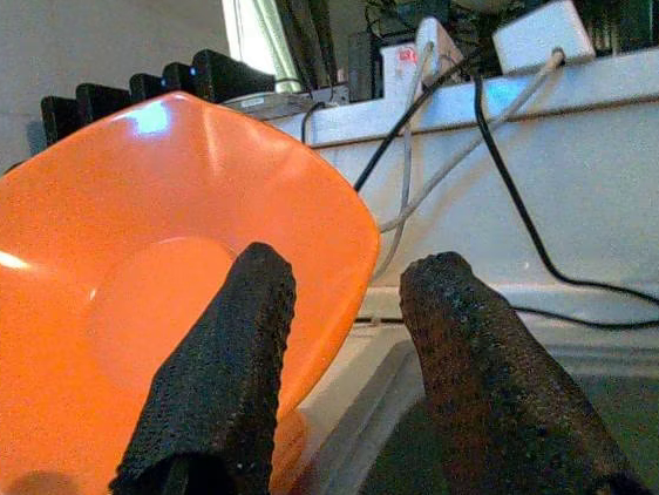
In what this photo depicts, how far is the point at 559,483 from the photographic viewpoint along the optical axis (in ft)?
0.183

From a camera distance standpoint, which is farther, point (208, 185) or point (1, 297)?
point (208, 185)

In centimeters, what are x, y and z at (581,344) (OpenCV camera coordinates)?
(21.3, 8.2, 40.2)

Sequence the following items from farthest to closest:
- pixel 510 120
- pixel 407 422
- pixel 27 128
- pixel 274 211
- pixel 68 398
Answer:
pixel 27 128 > pixel 510 120 > pixel 407 422 > pixel 274 211 > pixel 68 398

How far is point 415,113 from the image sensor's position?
45.6cm

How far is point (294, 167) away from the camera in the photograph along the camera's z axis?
0.838ft

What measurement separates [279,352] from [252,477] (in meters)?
0.021

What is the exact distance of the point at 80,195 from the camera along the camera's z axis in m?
0.272

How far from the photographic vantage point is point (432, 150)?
1.534 feet

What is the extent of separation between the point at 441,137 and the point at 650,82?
0.173 m

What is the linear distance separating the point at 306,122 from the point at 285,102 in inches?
1.29

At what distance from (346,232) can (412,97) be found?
0.266 m

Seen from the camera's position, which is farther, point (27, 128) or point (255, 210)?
point (27, 128)

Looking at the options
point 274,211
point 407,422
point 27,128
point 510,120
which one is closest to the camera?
point 274,211

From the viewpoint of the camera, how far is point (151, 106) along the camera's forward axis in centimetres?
28.4

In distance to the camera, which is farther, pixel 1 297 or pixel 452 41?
pixel 452 41

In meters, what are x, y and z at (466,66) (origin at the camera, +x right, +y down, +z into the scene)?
(0.131, -0.174, 0.447)

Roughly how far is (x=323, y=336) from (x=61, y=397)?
0.128 metres

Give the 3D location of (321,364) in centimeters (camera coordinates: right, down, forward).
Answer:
(-0.3, 4.4, 17.9)

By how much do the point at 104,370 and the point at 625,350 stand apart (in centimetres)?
38.3

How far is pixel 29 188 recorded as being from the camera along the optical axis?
0.259 meters

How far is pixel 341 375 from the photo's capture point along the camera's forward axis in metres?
0.408

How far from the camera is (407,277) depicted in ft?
0.342
